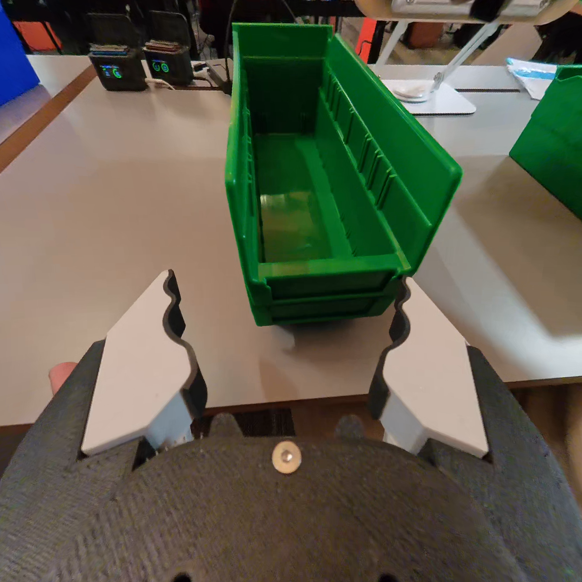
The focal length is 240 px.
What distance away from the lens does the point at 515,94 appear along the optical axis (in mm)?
525

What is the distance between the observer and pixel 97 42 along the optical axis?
44.5cm

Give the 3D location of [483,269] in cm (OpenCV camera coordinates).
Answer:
(19.8, -2.2, 25.0)

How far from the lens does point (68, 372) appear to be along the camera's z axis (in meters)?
0.178

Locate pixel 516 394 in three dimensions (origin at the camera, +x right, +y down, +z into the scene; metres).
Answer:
(0.217, 0.100, 0.235)

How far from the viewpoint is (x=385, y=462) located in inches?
1.94

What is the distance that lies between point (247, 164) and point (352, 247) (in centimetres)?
11.0

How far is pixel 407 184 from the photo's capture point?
0.465 ft

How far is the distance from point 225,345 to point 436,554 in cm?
17.5

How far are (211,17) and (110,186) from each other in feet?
6.366

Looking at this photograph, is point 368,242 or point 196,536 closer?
point 196,536

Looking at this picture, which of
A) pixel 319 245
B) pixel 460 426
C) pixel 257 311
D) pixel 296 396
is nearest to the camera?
pixel 460 426

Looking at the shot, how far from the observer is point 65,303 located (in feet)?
0.697

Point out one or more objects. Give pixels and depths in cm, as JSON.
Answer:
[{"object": "grey counter", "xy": [110, 204], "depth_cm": 28.5}, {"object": "nested green bins", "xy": [315, 195], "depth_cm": 27.0}]

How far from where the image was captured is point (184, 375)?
0.071 metres

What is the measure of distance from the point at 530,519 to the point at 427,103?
0.628 m

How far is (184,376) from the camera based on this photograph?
0.232 ft

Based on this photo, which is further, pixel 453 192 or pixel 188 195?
pixel 188 195
